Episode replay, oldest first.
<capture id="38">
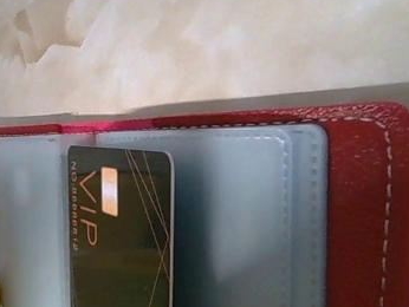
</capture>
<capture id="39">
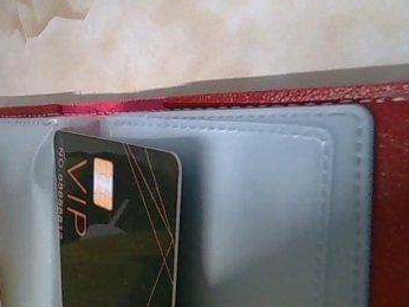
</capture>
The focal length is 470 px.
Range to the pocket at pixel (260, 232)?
8.2 centimeters.
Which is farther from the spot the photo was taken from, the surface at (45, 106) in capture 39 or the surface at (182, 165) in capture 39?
The surface at (45, 106) in capture 39.
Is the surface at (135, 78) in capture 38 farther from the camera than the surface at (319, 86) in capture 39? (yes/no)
Yes.
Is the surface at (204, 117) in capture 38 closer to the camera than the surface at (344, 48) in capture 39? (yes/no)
No.
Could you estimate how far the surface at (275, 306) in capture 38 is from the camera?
8.7 centimeters.
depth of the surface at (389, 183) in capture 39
6.9 centimeters.
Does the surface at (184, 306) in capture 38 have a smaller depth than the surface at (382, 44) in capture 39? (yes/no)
No.
